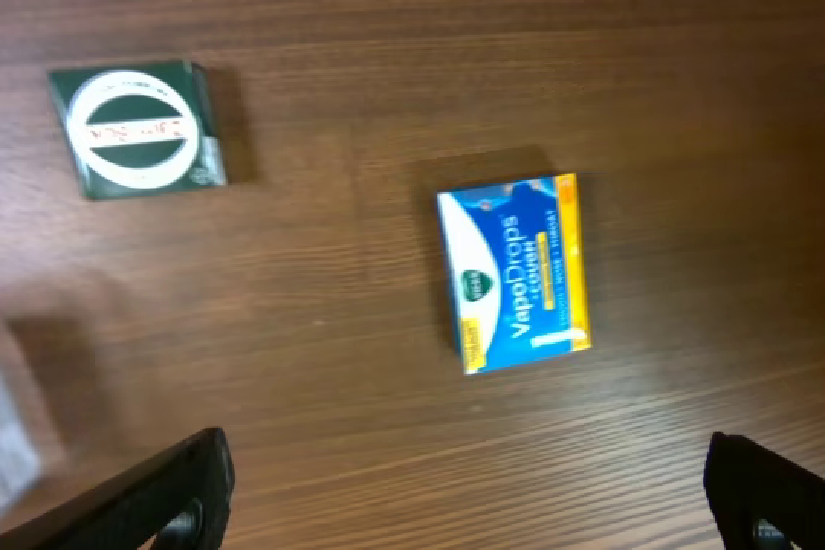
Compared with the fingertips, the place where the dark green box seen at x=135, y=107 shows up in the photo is higher.
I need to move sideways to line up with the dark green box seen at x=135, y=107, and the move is 6.9 inches to the left.
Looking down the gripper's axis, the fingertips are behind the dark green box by 7.2 inches.
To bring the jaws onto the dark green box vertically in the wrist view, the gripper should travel 1.8 inches up.
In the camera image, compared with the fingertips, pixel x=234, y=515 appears lower.
